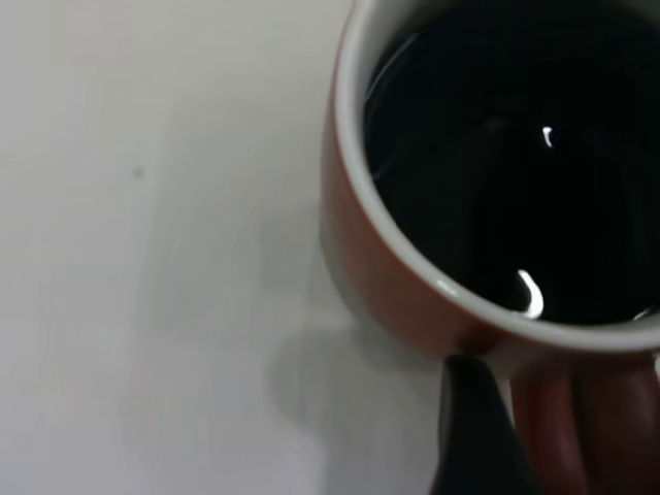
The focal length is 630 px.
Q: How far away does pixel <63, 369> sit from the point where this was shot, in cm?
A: 20.4cm.
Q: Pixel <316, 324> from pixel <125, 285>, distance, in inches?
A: 2.5in.
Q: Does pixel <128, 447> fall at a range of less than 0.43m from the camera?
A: Yes.
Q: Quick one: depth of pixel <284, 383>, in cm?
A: 19.5cm.
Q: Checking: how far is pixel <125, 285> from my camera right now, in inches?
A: 8.2in.
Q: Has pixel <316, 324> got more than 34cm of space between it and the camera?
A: No.
